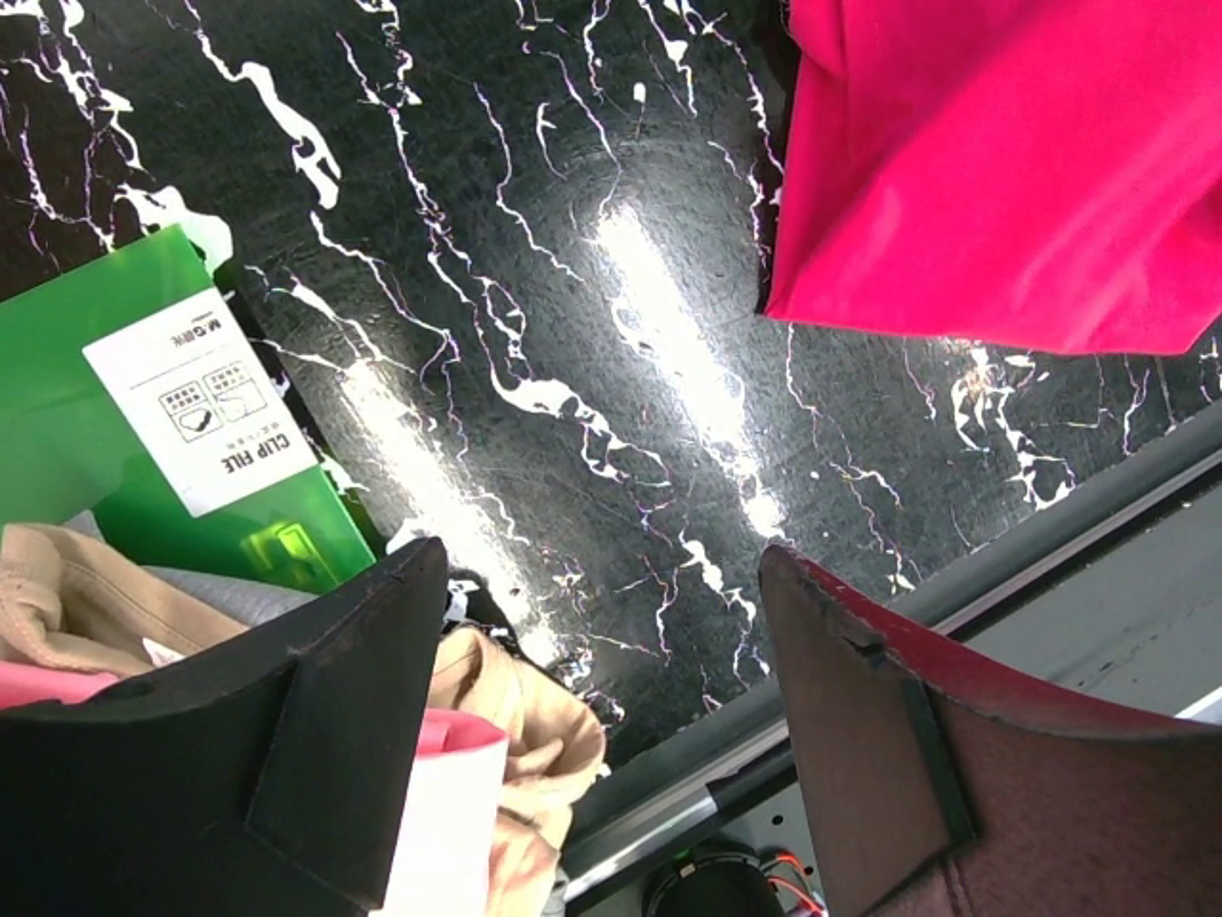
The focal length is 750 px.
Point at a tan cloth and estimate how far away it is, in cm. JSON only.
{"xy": [79, 606], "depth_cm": 25.2}
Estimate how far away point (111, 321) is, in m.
0.26
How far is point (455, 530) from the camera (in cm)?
31.0
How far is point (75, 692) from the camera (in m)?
0.23
